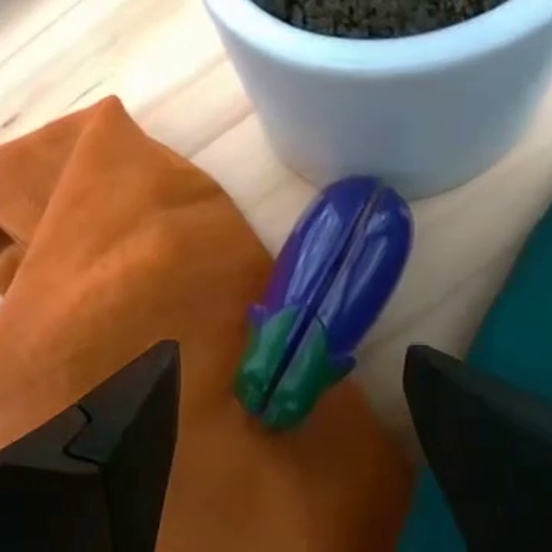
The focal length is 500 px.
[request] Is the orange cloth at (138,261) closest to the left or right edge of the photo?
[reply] Left
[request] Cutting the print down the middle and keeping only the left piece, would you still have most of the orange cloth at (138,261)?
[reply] Yes
